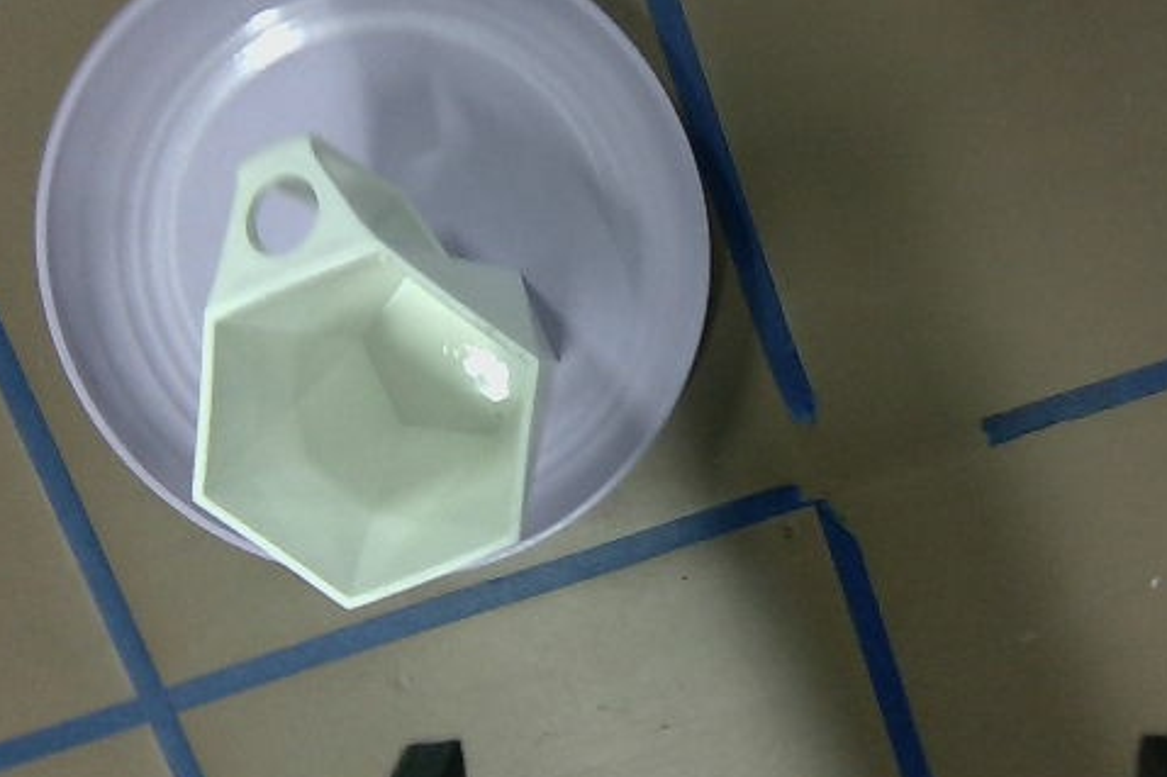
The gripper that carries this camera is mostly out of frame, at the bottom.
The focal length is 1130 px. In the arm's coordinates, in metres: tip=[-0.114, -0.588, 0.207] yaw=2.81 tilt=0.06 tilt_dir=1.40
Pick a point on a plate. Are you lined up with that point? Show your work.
Plate: pixel (157, 176)
Going straight down, the gripper lands at: (752, 420)
Offset right in the image ≈ -0.183 m
Offset up in the image ≈ 0.081 m
Image right, in the arm's axes = (cos(yaw), sin(yaw)) = (cos(2.81), sin(2.81)) = (-0.946, 0.326)
Image up, in the arm's axes = (-sin(yaw), cos(yaw)) = (-0.326, -0.946)
Move = offset right * image right + offset up * image up = -0.183 * (-0.946, 0.326) + 0.081 * (-0.326, -0.946) = (0.147, -0.136) m
Target = tip + move = (-0.114, -0.588) + (0.147, -0.136) = (0.033, -0.724) m
Distance to move = sqrt(0.147^2 + (-0.136)^2) = 0.200 m
Lined up (within 0.02 m)? 0.200 >= 0.02, so no
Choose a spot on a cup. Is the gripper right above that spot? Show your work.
Cup: pixel (376, 395)
Going straight down, the gripper lands at: (752, 420)
Offset right in the image ≈ -0.116 m
Offset up in the image ≈ 0.014 m
Image right, in the arm's axes = (cos(yaw), sin(yaw)) = (cos(2.81), sin(2.81)) = (-0.946, 0.326)
Image up, in the arm's axes = (-sin(yaw), cos(yaw)) = (-0.326, -0.946)
Move = offset right * image right + offset up * image up = -0.116 * (-0.946, 0.326) + 0.014 * (-0.326, -0.946) = (0.105, -0.051) m
Target = tip + move = (-0.114, -0.588) + (0.105, -0.051) = (-0.009, -0.639) m
Distance to move = sqrt(0.105^2 + (-0.051)^2) = 0.117 m
Lined up (within 0.02 m)? 0.117 >= 0.02, so no
